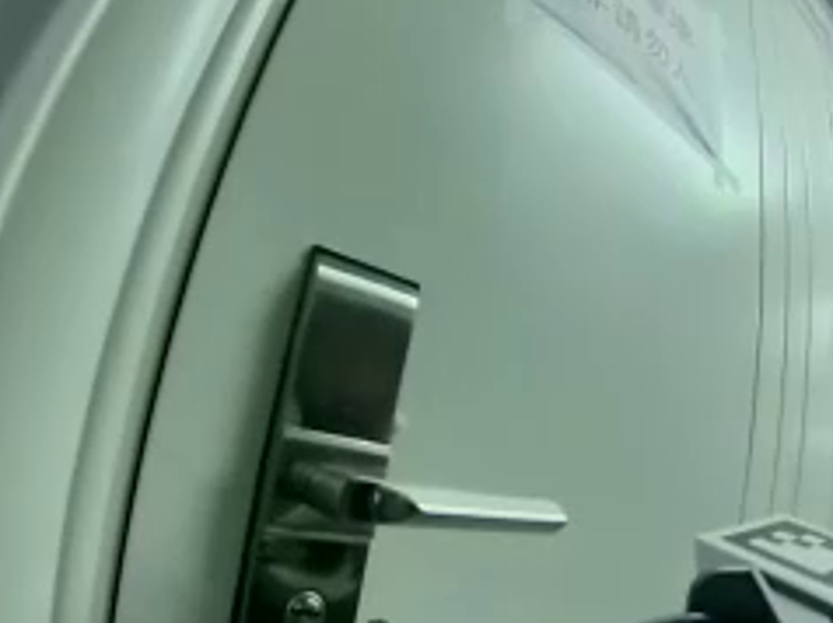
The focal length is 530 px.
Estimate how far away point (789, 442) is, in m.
0.61
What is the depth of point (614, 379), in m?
0.42
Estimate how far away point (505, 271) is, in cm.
36.4
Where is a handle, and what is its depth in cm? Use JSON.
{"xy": [369, 495], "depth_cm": 24.0}
